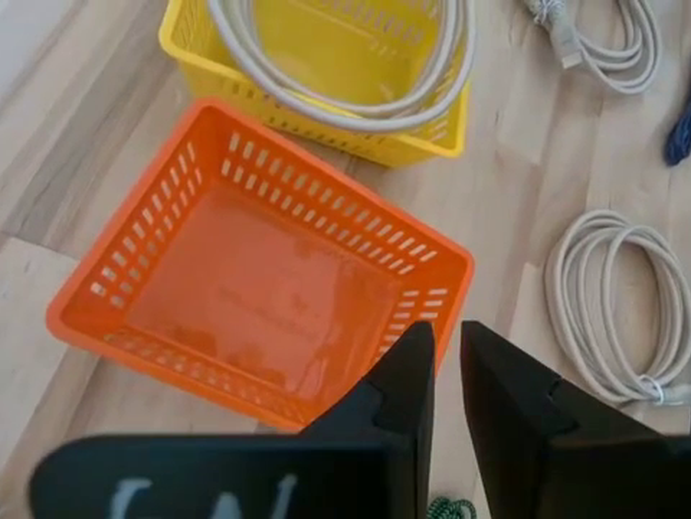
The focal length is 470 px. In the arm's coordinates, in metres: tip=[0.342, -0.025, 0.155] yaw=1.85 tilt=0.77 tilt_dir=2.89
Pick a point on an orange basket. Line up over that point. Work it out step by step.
Orange basket: at (256, 276)
Spot straight below the gripper: (296, 379)
Gap right in the image ≈ -0.025 m
Gap up in the image ≈ 0.053 m
Image right, in the arm's axes = (cos(yaw), sin(yaw)) = (cos(1.85), sin(1.85)) = (-0.276, 0.961)
Image up, in the arm's axes = (-sin(yaw), cos(yaw)) = (-0.961, -0.276)
Move = gap right × image right + gap up × image up = -0.025 × (-0.276, 0.961) + 0.053 × (-0.961, -0.276) = (-0.044, -0.039) m
Target = tip + move = (0.342, -0.025) + (-0.044, -0.039) = (0.298, -0.064) m
Distance to move = √((-0.044)² + (-0.039)²) = 0.059 m
Lined up to begin with (within 0.02 m)? 0.059 ≥ 0.02, so no
